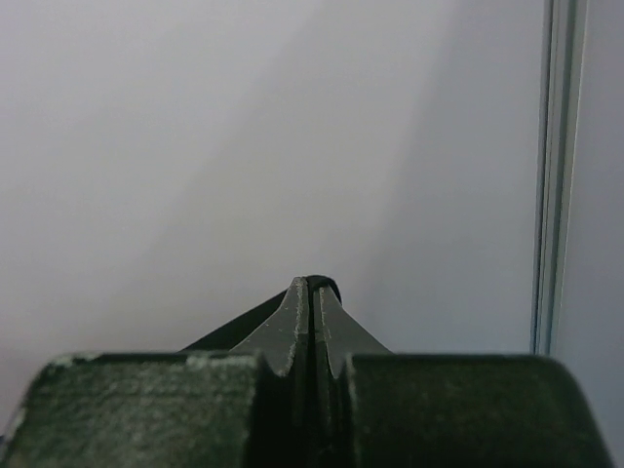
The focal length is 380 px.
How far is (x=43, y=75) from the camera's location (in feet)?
1.458

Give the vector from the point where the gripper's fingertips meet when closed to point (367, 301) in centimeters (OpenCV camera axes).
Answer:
(8.4, 8.3, 46.6)

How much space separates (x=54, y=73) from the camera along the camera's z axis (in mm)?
444

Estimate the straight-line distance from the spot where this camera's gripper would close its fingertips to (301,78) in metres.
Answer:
0.379

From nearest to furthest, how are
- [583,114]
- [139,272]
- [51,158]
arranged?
[583,114], [51,158], [139,272]

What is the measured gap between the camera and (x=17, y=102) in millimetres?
455

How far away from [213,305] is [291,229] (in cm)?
18.1

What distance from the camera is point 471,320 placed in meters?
0.646

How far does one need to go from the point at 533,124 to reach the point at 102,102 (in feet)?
1.800

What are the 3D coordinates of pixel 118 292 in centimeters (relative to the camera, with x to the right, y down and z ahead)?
(-30.2, 8.4, 58.1)

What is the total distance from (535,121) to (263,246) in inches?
15.96

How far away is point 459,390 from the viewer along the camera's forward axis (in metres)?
0.032

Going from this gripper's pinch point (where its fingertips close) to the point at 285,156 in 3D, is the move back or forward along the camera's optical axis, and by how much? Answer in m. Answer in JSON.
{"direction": "forward", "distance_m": 0.353}

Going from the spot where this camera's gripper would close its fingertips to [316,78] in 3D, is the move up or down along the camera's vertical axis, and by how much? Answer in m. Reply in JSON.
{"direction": "up", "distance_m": 0.213}

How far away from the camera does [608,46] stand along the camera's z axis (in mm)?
397

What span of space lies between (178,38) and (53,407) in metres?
0.492

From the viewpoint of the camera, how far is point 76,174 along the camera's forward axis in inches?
19.56

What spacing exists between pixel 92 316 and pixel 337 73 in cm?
51.7

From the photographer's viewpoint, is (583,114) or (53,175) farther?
(53,175)

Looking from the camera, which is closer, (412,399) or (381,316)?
(412,399)

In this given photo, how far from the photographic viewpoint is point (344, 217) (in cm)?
54.7

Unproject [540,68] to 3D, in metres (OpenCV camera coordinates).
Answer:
(0.277, -0.209, 0.466)

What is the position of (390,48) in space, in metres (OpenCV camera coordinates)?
(0.089, -0.226, 0.452)

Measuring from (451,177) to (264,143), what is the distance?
10.21 inches

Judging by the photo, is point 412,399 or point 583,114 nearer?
point 412,399

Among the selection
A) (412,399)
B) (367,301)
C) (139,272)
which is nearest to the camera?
(412,399)

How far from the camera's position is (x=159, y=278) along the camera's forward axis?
1.882 feet
